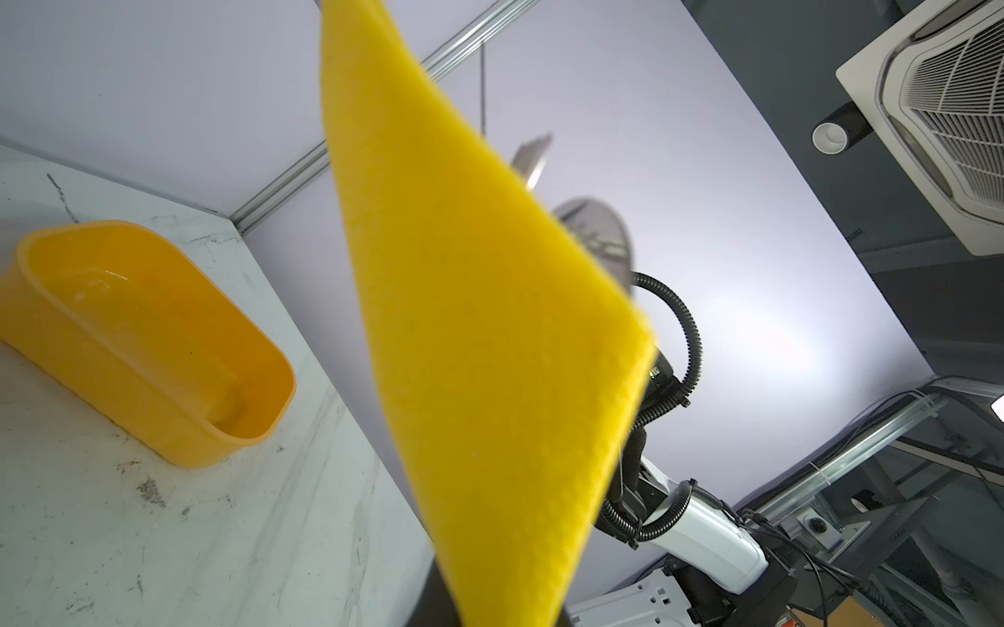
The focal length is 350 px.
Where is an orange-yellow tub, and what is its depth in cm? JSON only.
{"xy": [136, 336], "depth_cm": 37.5}
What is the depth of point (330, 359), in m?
0.729
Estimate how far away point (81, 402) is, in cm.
30.2
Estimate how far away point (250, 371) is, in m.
0.459
